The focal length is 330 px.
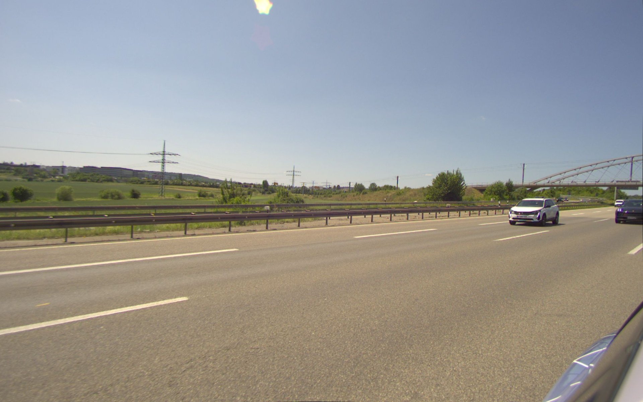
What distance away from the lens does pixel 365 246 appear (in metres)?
10.5

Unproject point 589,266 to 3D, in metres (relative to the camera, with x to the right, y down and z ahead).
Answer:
(6.04, 1.49, 7.38)

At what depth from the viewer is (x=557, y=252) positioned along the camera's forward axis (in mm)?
9562

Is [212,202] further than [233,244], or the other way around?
[212,202]

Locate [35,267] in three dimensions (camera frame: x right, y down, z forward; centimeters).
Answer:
(-593, 143, 701)

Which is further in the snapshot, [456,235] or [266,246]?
[456,235]

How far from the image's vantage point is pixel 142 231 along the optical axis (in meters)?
14.6

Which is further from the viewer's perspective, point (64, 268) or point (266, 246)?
point (266, 246)

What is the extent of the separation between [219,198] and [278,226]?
1980cm

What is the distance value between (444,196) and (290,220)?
5413cm

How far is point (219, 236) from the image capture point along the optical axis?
42.2ft

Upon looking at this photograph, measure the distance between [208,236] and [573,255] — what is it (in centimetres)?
1169

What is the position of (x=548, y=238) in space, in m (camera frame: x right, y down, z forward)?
(8.84, 1.53, 12.73)

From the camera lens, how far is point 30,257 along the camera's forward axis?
824cm

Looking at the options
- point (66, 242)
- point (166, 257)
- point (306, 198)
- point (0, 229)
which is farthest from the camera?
point (306, 198)

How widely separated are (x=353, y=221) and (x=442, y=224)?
17.6 feet

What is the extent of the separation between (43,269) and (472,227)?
17.4 m

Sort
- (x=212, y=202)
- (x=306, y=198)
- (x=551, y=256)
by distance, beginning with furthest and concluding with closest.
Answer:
(x=306, y=198)
(x=212, y=202)
(x=551, y=256)

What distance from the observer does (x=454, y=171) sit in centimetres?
7019

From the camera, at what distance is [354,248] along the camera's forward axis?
32.7ft

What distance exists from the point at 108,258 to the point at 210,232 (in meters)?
6.33

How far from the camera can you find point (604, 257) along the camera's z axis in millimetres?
8696

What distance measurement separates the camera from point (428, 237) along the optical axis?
1302 cm
